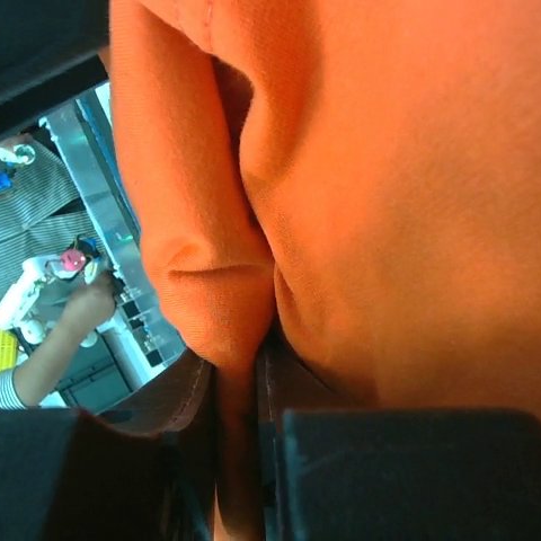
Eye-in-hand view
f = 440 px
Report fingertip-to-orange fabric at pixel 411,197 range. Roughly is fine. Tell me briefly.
Approximately 9 centimetres.
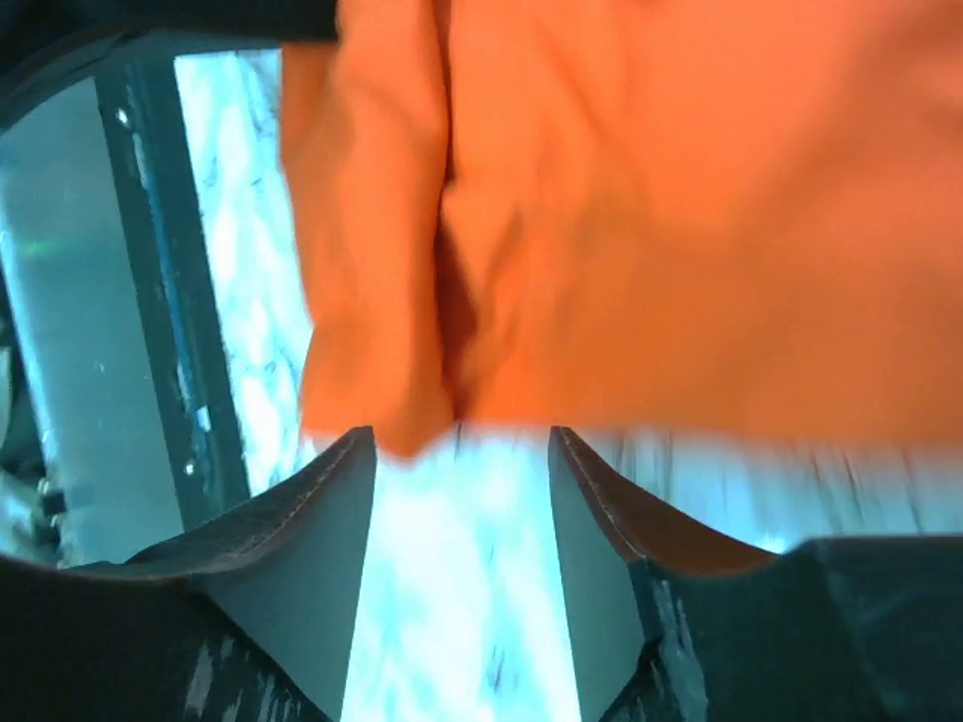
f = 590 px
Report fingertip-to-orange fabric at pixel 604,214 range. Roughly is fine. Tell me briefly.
Approximately 8 centimetres.
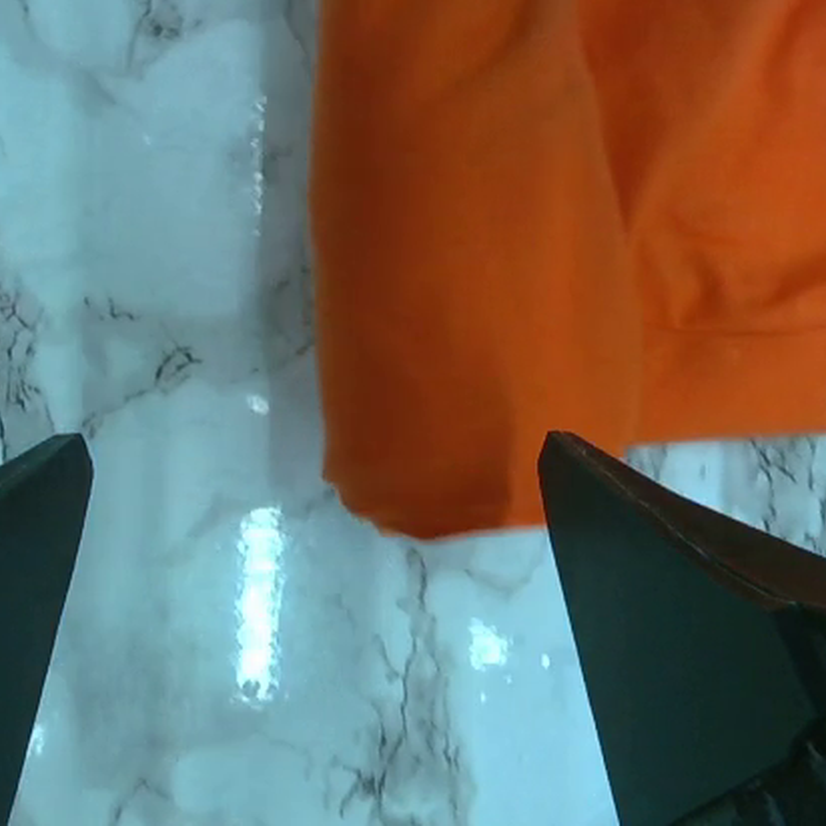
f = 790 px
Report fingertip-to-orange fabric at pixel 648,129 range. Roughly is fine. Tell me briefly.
Approximately 15 centimetres.
